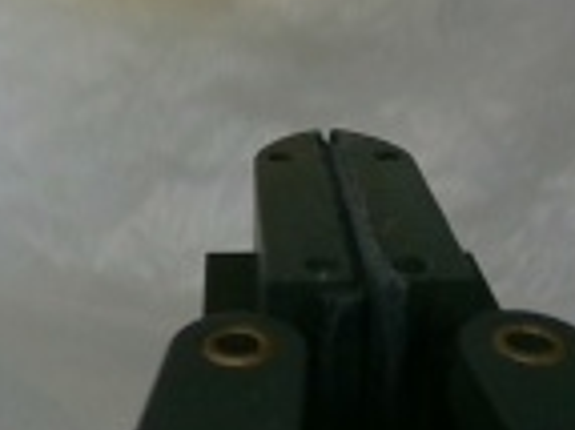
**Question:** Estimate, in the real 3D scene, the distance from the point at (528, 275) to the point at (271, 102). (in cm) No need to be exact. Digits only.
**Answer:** 6

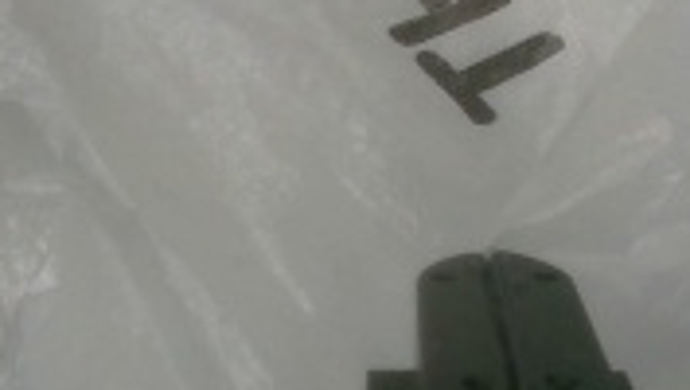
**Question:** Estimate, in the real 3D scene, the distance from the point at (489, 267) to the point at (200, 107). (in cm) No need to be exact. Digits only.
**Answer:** 13

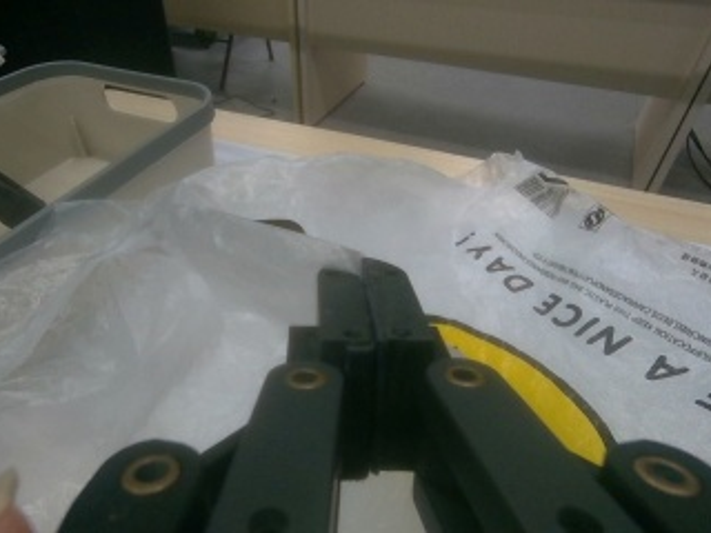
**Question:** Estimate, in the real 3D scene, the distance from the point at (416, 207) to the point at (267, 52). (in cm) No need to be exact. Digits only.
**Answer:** 255

